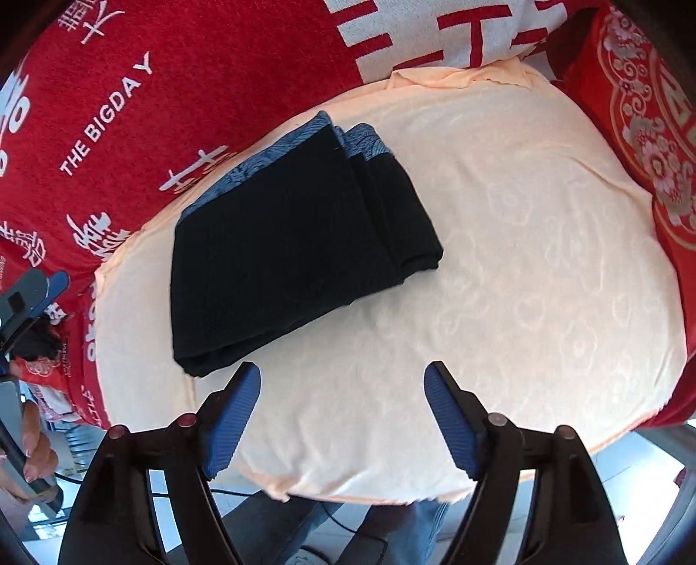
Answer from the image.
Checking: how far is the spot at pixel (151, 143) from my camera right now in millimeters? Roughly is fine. ~278 mm
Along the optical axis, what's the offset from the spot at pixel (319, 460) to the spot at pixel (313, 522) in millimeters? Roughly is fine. ~61 mm
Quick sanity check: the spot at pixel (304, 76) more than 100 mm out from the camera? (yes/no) yes
